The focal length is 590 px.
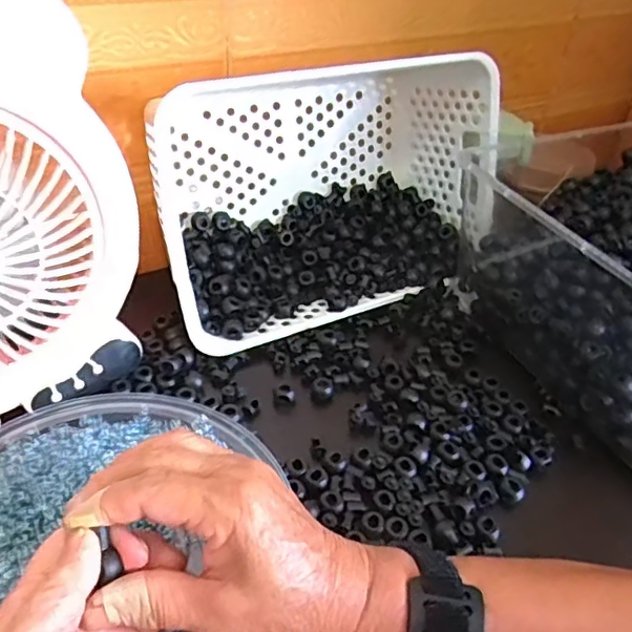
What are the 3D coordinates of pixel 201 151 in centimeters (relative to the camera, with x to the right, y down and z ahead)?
(-10.3, -14.7, 52.9)

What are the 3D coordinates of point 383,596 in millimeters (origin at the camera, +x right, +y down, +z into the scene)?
(31, 130, 275)

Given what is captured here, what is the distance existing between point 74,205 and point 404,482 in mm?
287

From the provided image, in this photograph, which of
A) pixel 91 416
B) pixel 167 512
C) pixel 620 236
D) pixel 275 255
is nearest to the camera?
pixel 167 512

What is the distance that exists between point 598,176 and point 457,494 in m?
0.37

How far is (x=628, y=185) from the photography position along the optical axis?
0.56 meters

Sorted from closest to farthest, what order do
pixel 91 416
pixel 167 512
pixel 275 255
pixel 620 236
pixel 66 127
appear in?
1. pixel 167 512
2. pixel 66 127
3. pixel 91 416
4. pixel 620 236
5. pixel 275 255

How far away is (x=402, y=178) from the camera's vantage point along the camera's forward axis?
65.4 centimetres

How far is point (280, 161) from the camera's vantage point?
569 millimetres

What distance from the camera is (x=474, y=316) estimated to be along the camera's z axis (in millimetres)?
557

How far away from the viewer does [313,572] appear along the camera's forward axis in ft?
0.87

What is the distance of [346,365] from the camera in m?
0.49

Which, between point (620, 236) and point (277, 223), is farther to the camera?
point (277, 223)

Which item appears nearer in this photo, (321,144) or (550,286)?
(550,286)

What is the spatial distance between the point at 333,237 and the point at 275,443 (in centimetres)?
22.3

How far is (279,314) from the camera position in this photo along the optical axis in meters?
0.52

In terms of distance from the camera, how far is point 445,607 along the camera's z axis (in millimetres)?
274

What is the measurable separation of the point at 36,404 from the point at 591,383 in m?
0.41

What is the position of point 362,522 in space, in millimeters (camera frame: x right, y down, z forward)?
(30, 133, 381)

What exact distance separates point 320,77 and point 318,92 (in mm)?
14

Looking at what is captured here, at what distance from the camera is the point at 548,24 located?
28.13 inches

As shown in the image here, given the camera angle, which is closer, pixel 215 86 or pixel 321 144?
pixel 215 86

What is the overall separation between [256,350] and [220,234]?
0.12 meters
